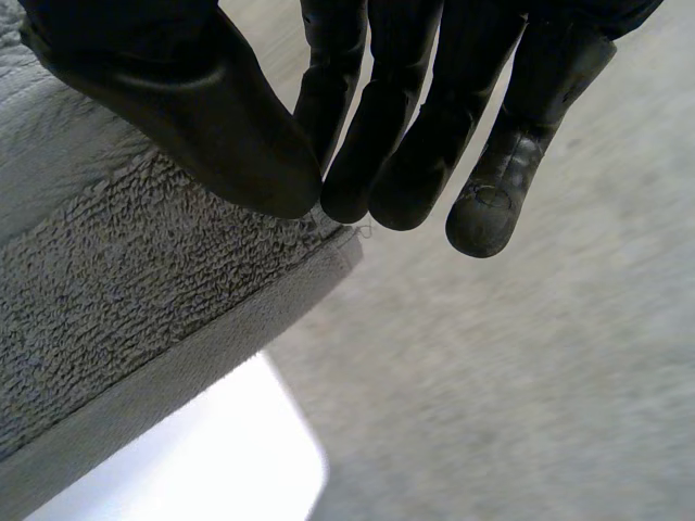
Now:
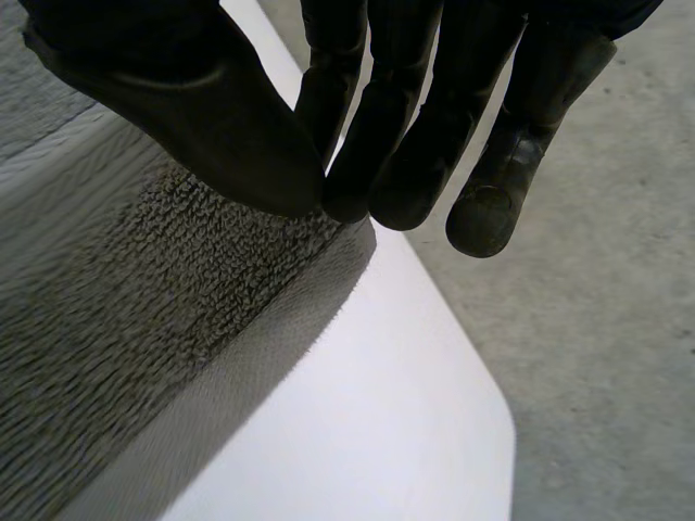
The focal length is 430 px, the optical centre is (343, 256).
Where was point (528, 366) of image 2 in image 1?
[337, 430]
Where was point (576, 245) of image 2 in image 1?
[360, 348]
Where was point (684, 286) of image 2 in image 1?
[422, 376]
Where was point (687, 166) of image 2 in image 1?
[416, 303]
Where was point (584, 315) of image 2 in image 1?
[369, 394]
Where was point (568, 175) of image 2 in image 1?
[353, 303]
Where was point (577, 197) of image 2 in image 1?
[359, 317]
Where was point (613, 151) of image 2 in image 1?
[377, 290]
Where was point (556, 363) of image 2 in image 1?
[354, 428]
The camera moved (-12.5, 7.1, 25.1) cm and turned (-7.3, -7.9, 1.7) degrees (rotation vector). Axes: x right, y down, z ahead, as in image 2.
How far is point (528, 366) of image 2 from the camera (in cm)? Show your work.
In image 1: (337, 430)
Lens distortion: small
Without the rotation = (337, 430) rotated by (7.3, 7.9, -1.7) degrees = (400, 369)
Disparity in x = 400 − 528 = -128 px
Pixels from centre = 400 − 343 = 57 px
Depth = (focal length × move right − pixels from centre × move ahead) / disparity = (430 × (-12.5) − 57 × 25.1) / (-128) = (-5375 − 1430.7) / (-128) = -6805.7 / (-128) = 53.2 cm
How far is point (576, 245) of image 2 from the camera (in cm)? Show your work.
In image 1: (360, 348)
Lens distortion: small
Without the rotation = (360, 348) rotated by (7.3, 7.9, -1.7) degrees = (421, 291)
Disparity in x = 421 − 576 = -155 px
Pixels from centre = 421 − 343 = 78 px
Depth = (focal length × move right − pixels from centre × move ahead) / disparity = (430 × (-12.5) − 78 × 25.1) / (-155) = (-5375 − 1957.8) / (-155) = -7332.8 / (-155) = 47.3 cm
